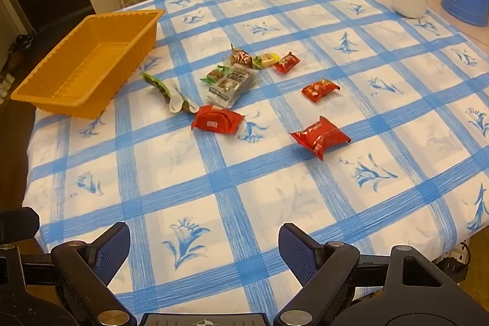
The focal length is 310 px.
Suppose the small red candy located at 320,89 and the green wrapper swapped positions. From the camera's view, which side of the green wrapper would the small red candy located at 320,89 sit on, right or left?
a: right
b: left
b
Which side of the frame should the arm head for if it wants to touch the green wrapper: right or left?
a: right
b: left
b
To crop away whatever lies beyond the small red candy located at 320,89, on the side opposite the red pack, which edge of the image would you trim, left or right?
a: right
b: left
a
